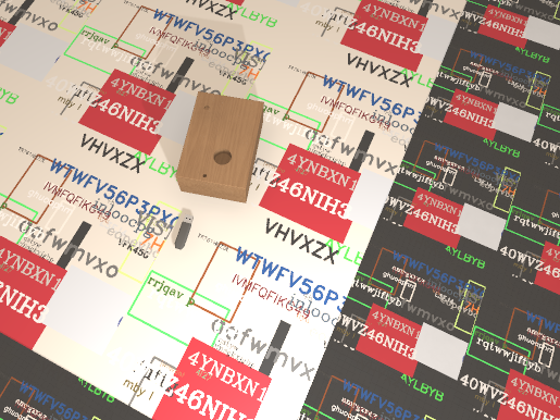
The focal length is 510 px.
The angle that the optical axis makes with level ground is 72 degrees.
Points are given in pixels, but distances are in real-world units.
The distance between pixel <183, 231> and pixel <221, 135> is 14 centimetres.
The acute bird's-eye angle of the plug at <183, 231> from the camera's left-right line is 75 degrees.
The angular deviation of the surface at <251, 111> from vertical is 90 degrees.
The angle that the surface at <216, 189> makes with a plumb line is 0 degrees.
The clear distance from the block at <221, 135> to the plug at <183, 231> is 3 centimetres.
